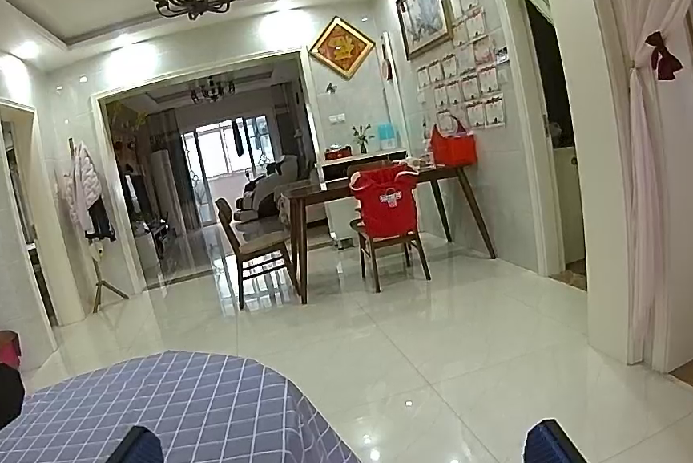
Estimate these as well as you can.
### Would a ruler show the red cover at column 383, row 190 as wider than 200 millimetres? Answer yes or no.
yes

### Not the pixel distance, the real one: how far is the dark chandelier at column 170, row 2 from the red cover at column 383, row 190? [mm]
about 1971 millimetres

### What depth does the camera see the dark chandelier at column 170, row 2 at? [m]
about 2.774 metres

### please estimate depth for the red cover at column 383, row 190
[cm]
about 300.7 centimetres

